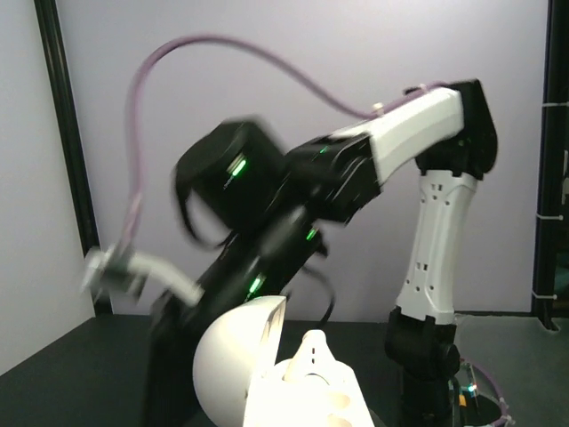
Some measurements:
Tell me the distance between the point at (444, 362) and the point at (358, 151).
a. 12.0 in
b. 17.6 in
a. 12.0 in
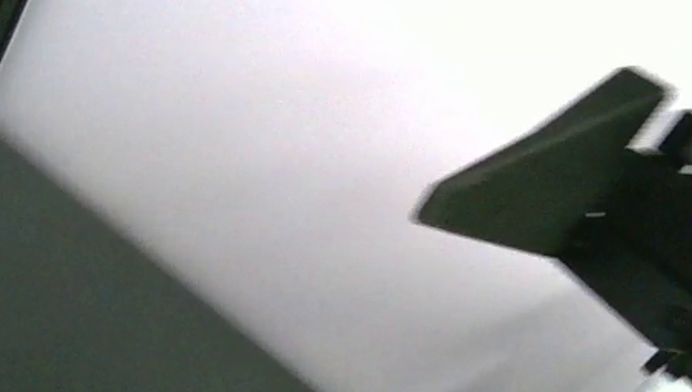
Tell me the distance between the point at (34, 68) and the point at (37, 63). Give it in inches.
0.3 in
